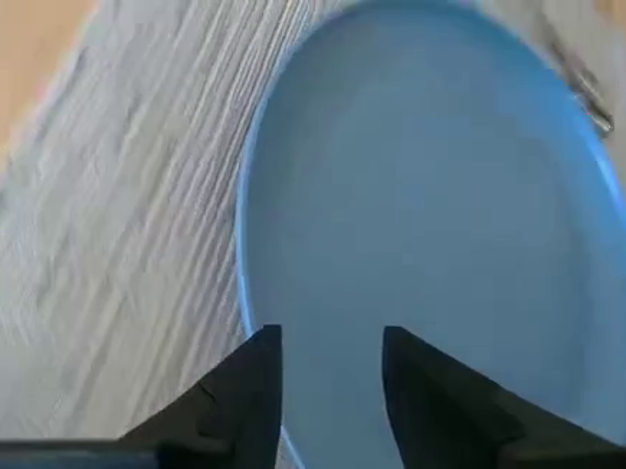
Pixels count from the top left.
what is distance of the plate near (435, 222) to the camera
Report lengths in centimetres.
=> 22.1 cm
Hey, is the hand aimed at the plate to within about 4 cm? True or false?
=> false
